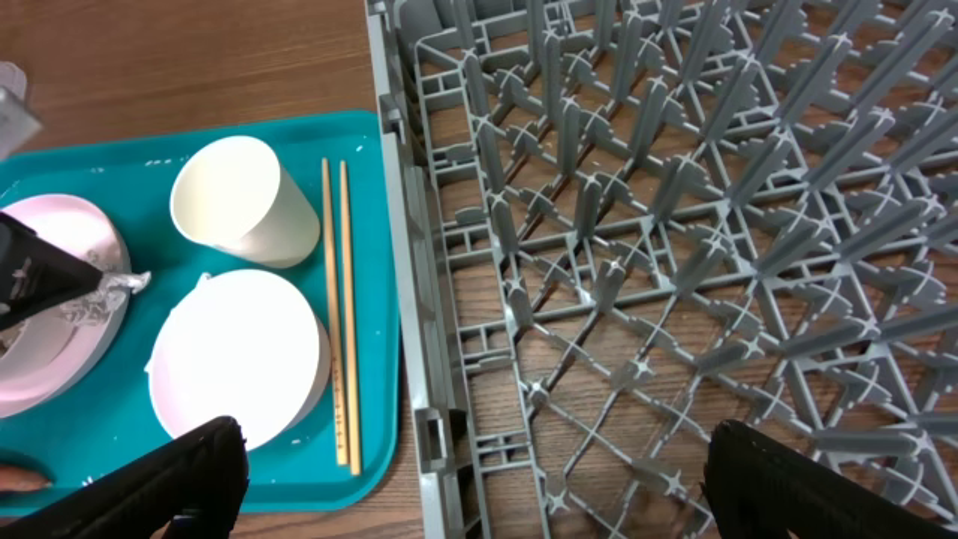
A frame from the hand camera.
- L/R of the white bowl seen at (237,366) w.r.t. gripper: Left
- the large teal tray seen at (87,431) distance from fingertips: 0.409 metres
- distance, fingertips to the white cup seen at (241,210): 0.279 metres
- the white bowl seen at (237,366) distance to camera: 0.343 metres
